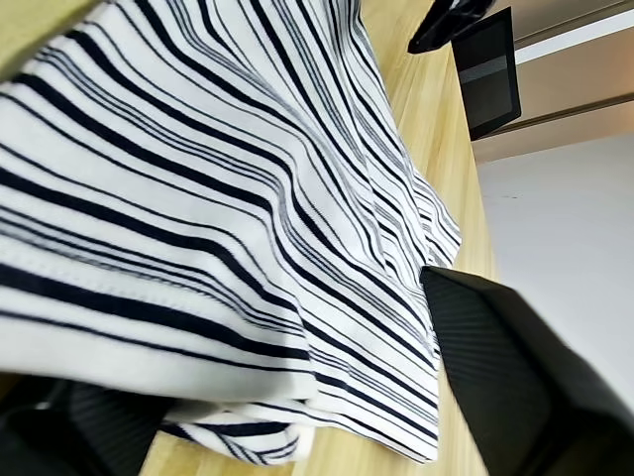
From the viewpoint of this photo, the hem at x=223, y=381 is 9.0 cm away.
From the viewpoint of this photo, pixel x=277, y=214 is 10.8 cm away.
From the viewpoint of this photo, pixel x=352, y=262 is 16.0 cm away.
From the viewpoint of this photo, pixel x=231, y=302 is 9.3 cm away.
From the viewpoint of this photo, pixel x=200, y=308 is 8.6 cm away.
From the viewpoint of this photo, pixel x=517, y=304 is 6.4 cm away.
